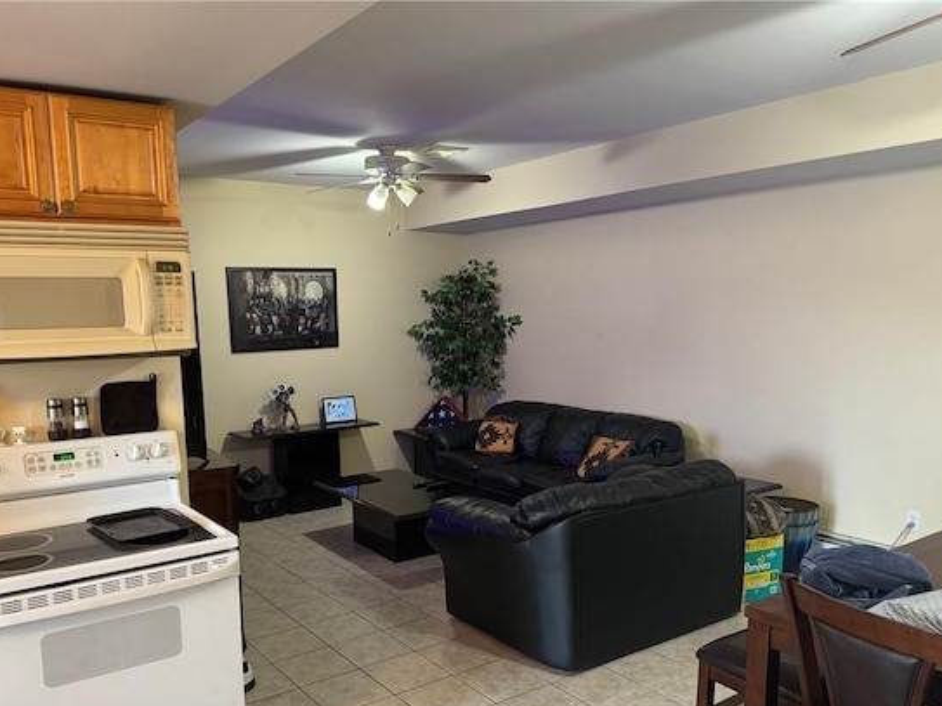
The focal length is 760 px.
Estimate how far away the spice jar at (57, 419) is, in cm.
259.0
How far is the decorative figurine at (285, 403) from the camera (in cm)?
631.2
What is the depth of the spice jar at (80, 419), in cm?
262.9
